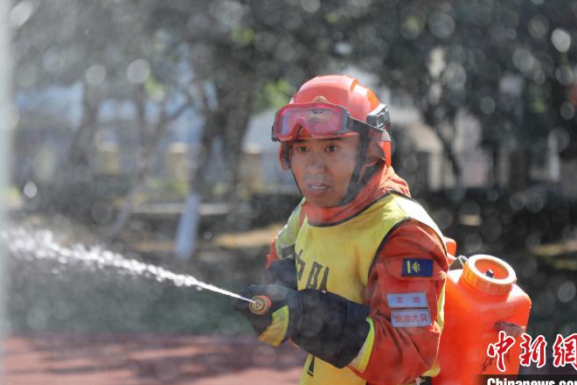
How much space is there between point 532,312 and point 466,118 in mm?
7938

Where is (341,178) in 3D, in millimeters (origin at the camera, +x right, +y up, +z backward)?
(152, 42, -4703)

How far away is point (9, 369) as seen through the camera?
15023mm

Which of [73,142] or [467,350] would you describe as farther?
[73,142]

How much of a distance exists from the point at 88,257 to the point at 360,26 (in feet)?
50.8

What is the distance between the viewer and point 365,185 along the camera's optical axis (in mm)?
4808

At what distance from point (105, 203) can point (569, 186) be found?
1122cm

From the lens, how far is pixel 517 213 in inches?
1242

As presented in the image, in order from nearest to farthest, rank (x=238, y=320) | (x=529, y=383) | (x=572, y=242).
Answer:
(x=529, y=383)
(x=238, y=320)
(x=572, y=242)

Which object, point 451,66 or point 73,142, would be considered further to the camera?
point 73,142

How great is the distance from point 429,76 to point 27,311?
6.56 m

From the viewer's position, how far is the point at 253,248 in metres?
30.1

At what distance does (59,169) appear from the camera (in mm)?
45704

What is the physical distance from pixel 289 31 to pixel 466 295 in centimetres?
1638

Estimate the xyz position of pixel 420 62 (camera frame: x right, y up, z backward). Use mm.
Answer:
(1745, 1710, -21510)

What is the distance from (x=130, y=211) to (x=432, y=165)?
9.72 metres

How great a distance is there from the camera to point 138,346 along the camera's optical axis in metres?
16.5

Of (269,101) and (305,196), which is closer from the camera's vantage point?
(305,196)

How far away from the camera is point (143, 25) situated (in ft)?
70.2

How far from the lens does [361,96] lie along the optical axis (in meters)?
4.84

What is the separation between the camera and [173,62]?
2396 cm

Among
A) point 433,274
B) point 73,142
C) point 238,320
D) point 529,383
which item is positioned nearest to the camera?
point 433,274

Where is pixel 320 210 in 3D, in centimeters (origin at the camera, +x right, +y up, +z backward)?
(10, -5, -490)
